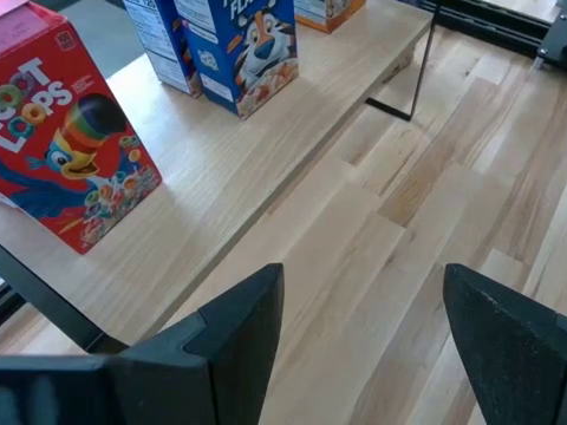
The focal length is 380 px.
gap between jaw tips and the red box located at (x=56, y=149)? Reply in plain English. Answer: approx 7.2 in
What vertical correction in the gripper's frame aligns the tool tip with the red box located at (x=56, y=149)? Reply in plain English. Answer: Move the gripper 0.8 in up.
